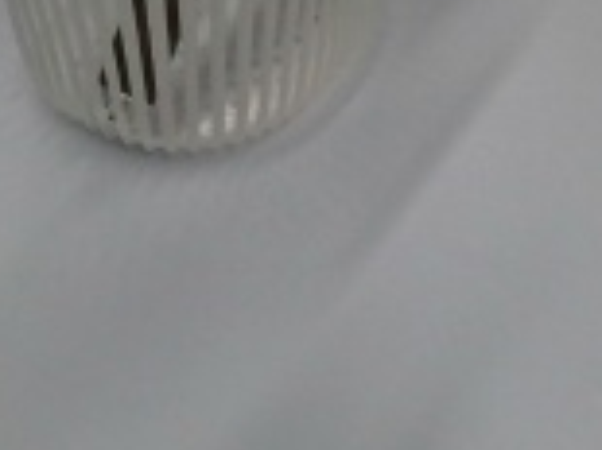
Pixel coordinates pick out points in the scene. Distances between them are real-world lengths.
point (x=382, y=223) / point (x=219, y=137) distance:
0.05 meters
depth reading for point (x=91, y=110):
0.25 meters
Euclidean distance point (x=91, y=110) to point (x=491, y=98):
0.13 meters
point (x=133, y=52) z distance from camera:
0.22 meters
